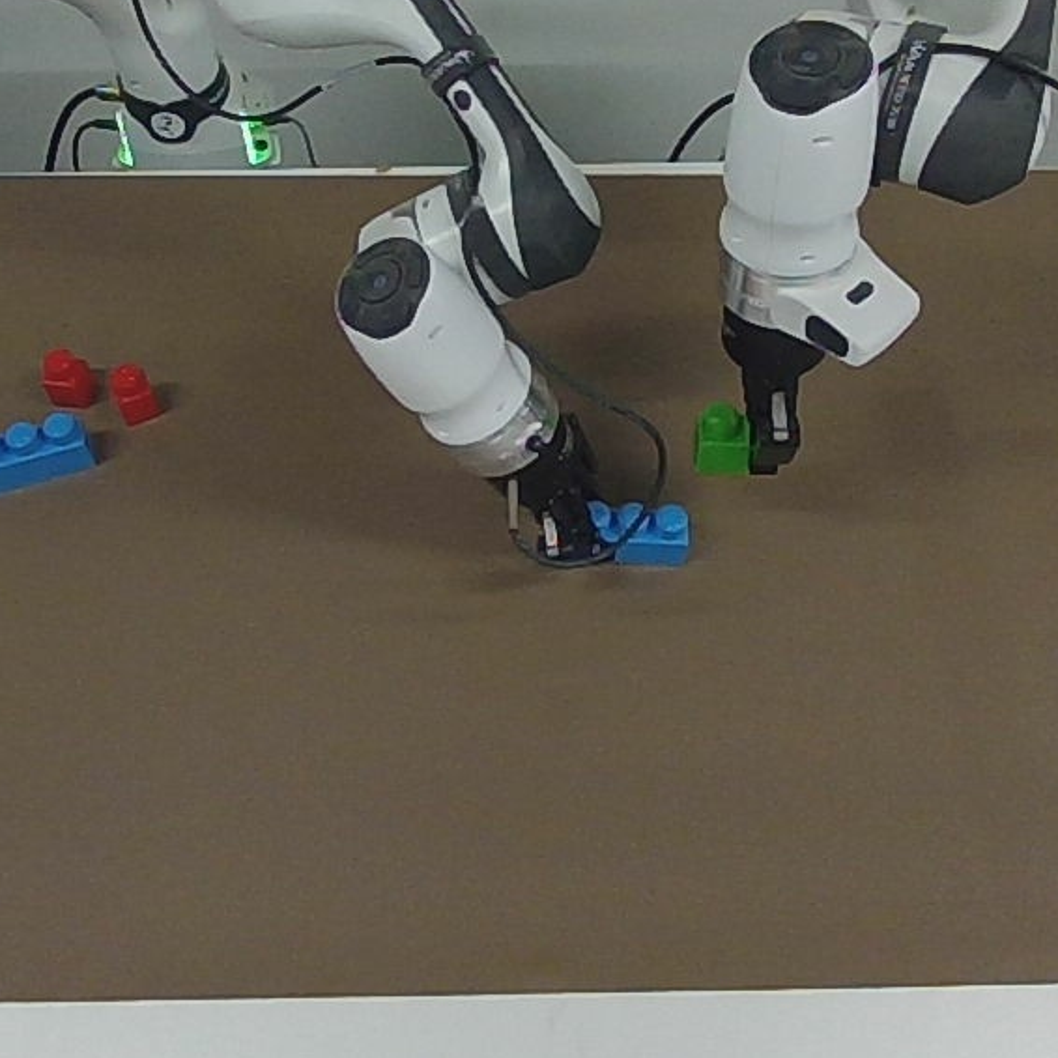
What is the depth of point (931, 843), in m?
0.844
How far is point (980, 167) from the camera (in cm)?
68.6
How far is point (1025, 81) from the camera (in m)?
0.669
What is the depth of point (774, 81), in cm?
63.6
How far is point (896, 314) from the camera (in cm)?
71.5
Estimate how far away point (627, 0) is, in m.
1.825
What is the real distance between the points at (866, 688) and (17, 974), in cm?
65.0
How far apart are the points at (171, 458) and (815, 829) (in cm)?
62.0
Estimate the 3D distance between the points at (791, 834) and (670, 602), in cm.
20.1
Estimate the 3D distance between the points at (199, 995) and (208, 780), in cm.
14.6
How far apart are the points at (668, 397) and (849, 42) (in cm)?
48.0
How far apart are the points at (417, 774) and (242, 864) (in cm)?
13.9
